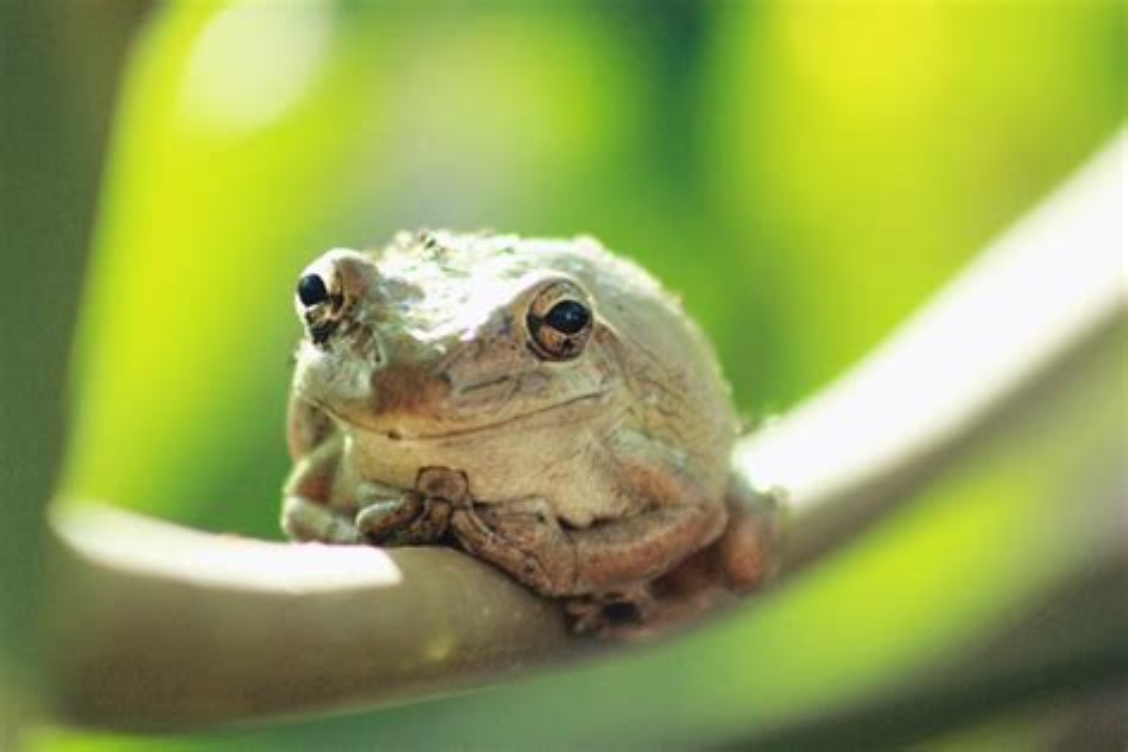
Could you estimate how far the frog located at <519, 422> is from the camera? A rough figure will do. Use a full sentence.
From the viewpoint of this photo, the frog located at <519, 422> is 19 centimetres away.

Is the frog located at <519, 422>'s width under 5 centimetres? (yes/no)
Yes.

